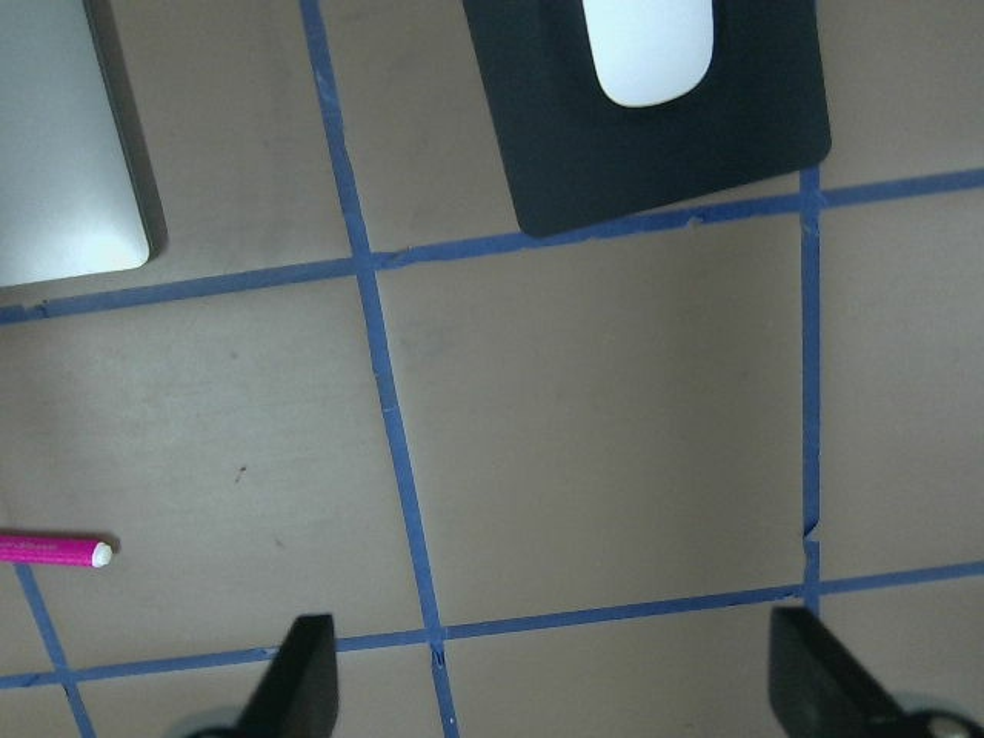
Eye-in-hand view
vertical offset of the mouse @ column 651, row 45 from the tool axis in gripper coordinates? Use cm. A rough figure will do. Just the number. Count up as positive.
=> 20
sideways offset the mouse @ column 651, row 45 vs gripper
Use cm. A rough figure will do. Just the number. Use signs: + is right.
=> 6
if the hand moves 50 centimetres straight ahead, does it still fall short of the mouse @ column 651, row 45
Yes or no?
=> No
